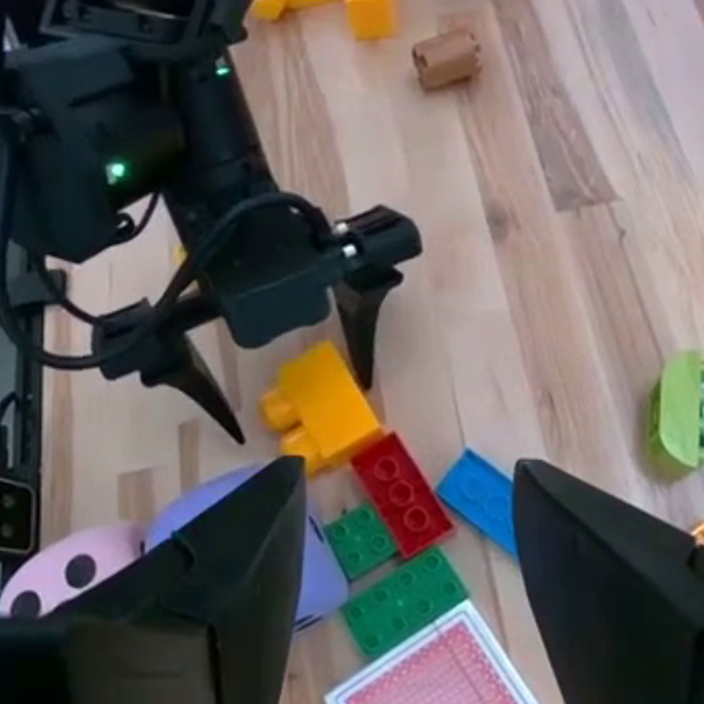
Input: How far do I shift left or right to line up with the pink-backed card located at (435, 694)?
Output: 33 millimetres right
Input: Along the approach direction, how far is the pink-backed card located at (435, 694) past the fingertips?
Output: about 162 millimetres
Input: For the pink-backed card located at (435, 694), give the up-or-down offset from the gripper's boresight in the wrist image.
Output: 216 millimetres down
